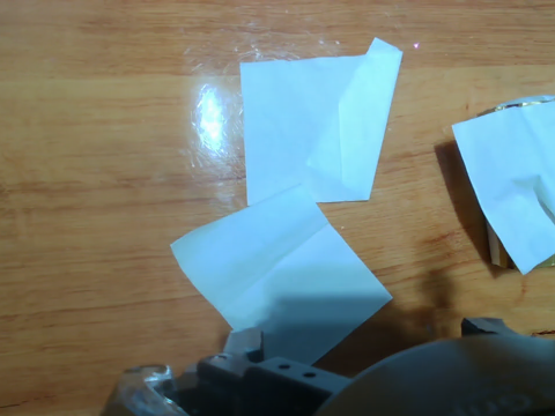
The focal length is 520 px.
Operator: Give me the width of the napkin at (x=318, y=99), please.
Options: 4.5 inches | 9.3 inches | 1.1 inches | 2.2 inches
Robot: 4.5 inches
